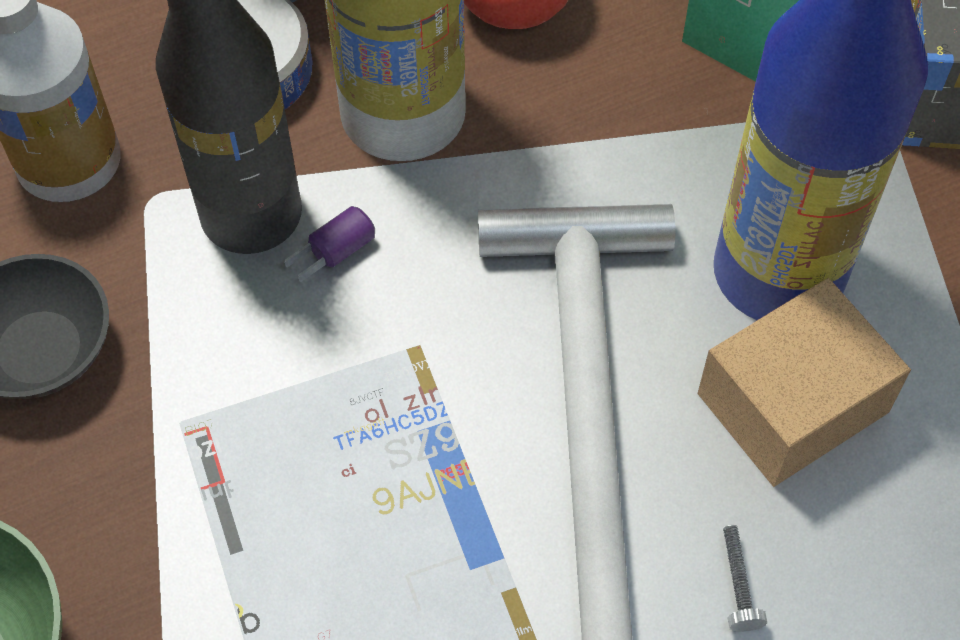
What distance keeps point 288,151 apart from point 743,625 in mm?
347

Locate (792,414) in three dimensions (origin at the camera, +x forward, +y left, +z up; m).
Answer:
(0.783, -0.157, -0.048)

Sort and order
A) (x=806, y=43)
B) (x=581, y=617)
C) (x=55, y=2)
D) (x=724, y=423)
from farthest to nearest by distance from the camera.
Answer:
1. (x=55, y=2)
2. (x=724, y=423)
3. (x=581, y=617)
4. (x=806, y=43)

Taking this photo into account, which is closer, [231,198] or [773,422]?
[773,422]

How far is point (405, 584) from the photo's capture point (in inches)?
30.75

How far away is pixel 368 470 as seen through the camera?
0.812 meters

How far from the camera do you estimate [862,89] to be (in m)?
0.695

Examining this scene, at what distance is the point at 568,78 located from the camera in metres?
0.954

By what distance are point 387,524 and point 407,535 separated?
1.2 cm

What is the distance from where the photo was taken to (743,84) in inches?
37.47

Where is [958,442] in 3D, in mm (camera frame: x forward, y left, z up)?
(832, -256, -66)

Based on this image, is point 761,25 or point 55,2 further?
point 55,2

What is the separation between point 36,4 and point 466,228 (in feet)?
0.870

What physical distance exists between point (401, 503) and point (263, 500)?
71mm

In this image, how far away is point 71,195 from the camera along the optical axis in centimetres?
90.6

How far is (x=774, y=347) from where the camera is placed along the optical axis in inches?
31.58

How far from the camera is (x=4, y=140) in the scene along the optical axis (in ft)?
2.857
